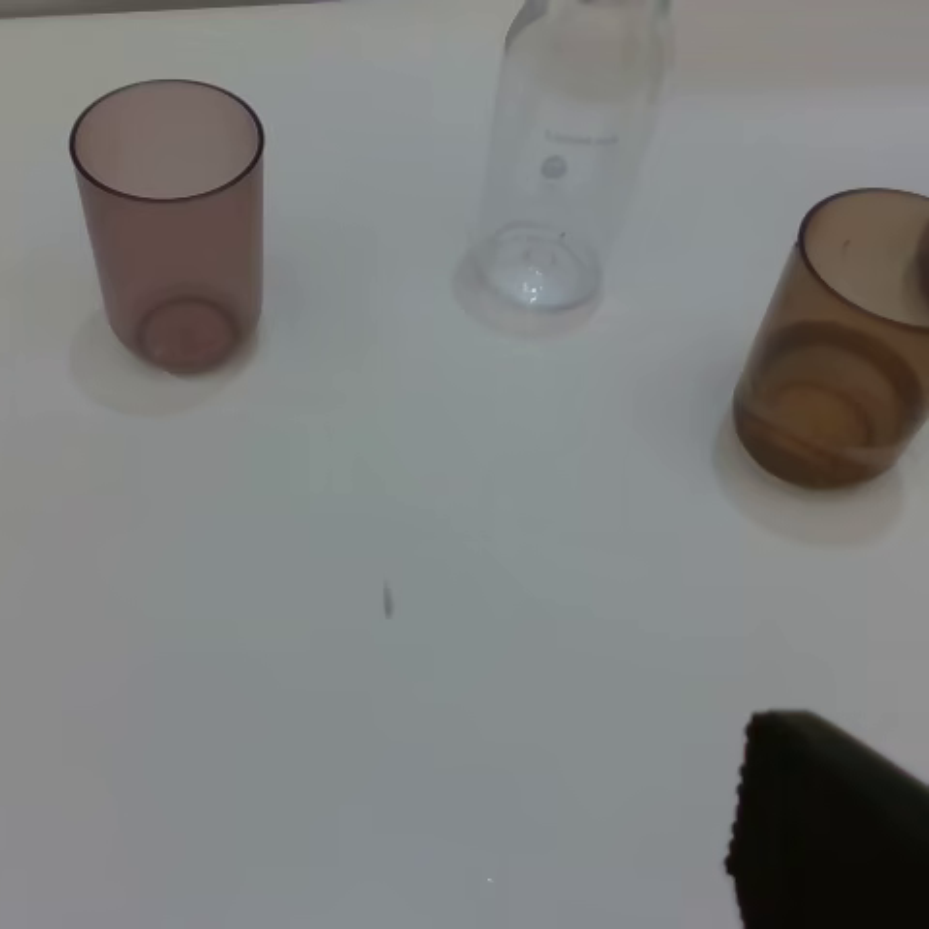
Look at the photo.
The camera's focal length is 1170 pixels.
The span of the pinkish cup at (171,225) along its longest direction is 0.109 metres.
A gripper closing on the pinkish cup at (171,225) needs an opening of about 0.063 metres.
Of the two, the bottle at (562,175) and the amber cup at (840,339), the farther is the bottle.
